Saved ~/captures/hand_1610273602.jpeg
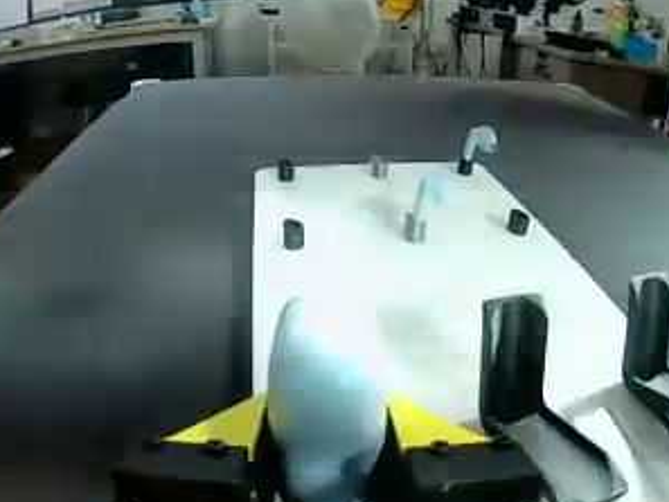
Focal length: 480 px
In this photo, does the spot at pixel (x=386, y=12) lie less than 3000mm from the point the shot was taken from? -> Yes.
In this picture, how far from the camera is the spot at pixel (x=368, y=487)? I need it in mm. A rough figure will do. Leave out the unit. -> 87
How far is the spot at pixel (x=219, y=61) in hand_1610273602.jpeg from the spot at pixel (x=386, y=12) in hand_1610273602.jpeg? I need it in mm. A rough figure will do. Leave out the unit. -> 981
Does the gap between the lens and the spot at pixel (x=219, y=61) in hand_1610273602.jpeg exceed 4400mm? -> No.
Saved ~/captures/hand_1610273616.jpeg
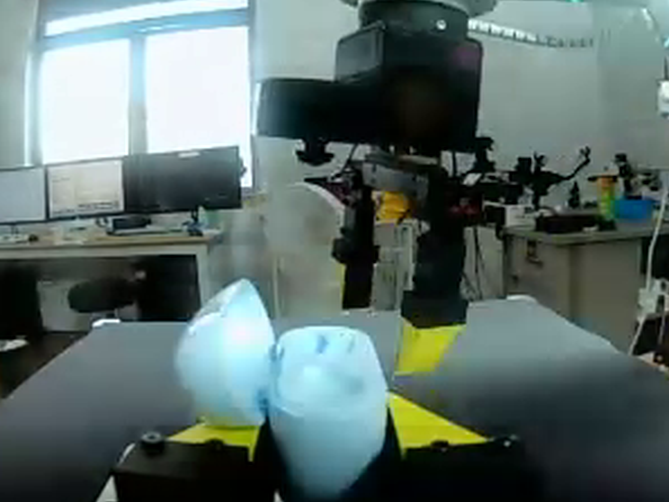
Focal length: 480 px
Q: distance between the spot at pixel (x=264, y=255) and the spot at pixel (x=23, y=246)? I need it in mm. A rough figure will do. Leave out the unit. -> 1351
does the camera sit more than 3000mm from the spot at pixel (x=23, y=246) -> No.
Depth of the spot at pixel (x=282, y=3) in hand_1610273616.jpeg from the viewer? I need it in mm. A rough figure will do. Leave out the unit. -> 2650
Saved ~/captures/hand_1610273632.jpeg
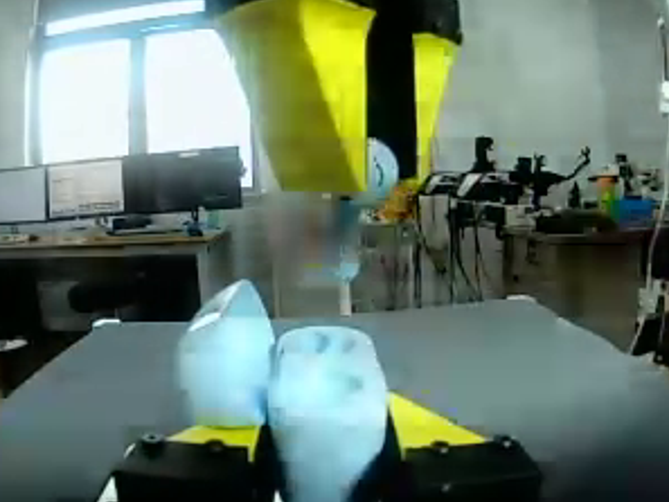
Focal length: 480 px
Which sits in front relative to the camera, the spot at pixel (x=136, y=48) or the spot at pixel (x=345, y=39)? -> spot at pixel (x=345, y=39)
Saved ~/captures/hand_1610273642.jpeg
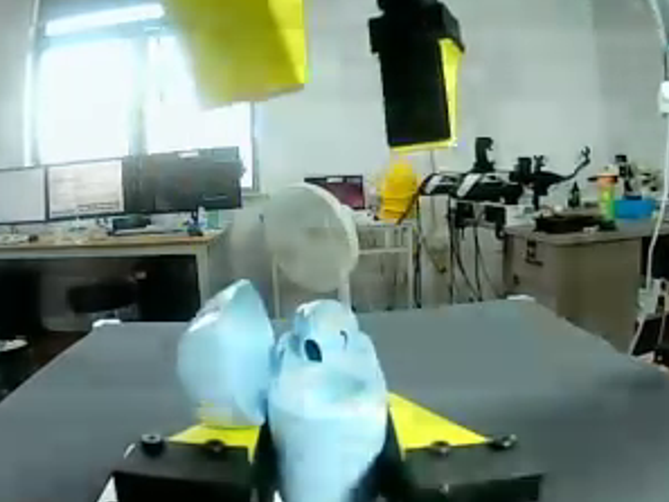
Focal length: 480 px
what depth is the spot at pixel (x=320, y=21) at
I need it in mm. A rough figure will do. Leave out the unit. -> 2670
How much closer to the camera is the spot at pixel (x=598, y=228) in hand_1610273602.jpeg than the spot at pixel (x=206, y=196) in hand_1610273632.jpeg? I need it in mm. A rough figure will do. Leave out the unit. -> 2193
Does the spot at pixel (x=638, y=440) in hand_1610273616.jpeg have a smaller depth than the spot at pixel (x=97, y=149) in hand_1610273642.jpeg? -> Yes.
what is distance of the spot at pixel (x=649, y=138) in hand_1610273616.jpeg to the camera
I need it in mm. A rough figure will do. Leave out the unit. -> 2675
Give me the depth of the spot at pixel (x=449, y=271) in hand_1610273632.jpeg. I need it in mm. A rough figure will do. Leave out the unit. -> 2579
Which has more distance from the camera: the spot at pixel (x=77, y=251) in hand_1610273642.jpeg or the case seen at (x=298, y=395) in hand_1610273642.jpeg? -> spot at pixel (x=77, y=251) in hand_1610273642.jpeg
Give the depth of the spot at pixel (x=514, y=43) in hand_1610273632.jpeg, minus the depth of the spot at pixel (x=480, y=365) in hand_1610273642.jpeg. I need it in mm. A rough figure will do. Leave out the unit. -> 2144
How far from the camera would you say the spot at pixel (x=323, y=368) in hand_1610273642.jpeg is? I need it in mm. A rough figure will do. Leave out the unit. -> 99
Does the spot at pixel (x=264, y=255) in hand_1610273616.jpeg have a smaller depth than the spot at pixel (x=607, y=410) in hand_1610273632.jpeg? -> No.
